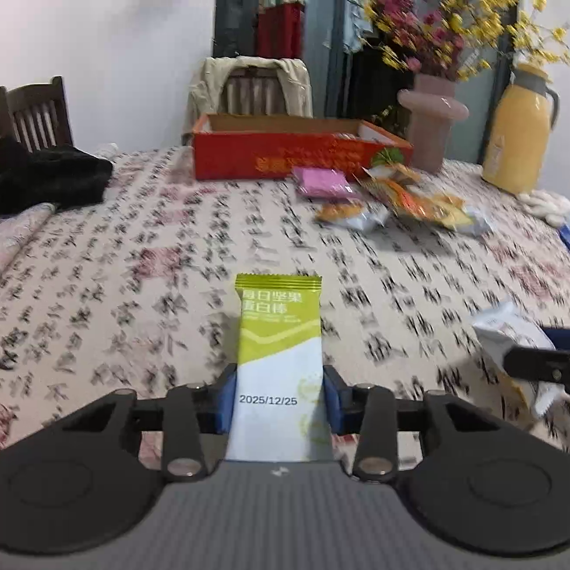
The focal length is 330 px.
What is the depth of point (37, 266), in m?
0.253
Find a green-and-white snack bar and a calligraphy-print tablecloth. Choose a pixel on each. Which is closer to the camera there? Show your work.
Green-and-white snack bar: pixel (278, 359), depth ≈ 14.6 cm
Calligraphy-print tablecloth: pixel (111, 285), depth ≈ 23.7 cm
Depths: 14.6 < 23.7
Answer: green-and-white snack bar
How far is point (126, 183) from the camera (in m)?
0.426
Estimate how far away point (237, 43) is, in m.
1.494
